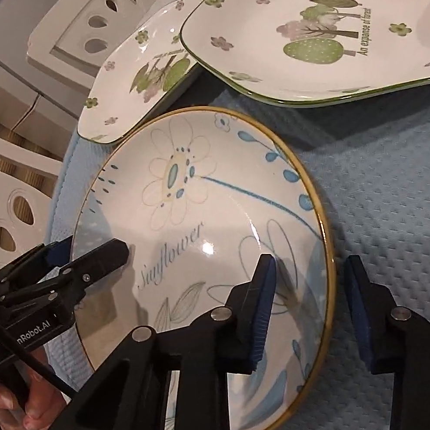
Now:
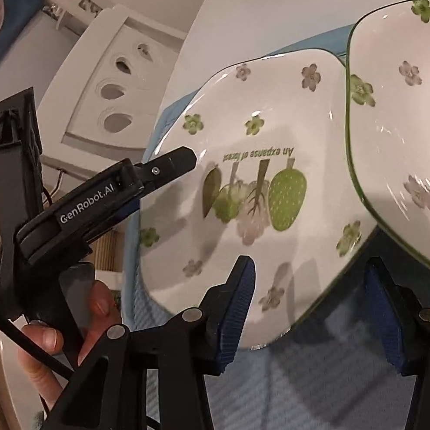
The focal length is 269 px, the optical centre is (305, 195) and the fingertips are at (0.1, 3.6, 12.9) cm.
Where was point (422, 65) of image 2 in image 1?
out of view
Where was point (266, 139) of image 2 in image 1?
[179, 45]
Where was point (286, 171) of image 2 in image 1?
[182, 59]
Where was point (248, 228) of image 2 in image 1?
[150, 92]
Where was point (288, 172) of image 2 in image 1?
[182, 60]
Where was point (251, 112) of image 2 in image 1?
[177, 29]
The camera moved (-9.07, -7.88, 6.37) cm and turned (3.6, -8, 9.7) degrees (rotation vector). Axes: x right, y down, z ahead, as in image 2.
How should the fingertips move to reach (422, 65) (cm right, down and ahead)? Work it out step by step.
In image 1: out of view, so can't triangulate
Depth by eye ≈ 12.5 cm
Right of the camera ≈ 6.5 cm
Down from the camera ≈ -7.1 cm
Offset = (right, down, depth) − fingertips = (6.5, -7.1, 12.5) − (0.1, 3.6, 12.9) = (6.4, -10.7, -0.4) cm
Would closing now pinch that exact spot? no
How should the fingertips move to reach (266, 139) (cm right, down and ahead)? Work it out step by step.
In image 1: (179, 45)
Lens distortion: too large to triangulate
Depth by eye ≈ 18.2 cm
Right of the camera = (x − centre x) × depth / focal length = (266 − 305) × 18.2 / 269 = -2.6 cm
Down from the camera = (y − centre y) × depth / focal length = (139 − 195) × 18.2 / 269 = -3.8 cm
Offset = (right, down, depth) − fingertips = (-2.6, -3.8, 18.2) − (0.1, 3.6, 12.9) = (-2.7, -7.4, 5.3) cm
Would closing now pinch that exact spot? no
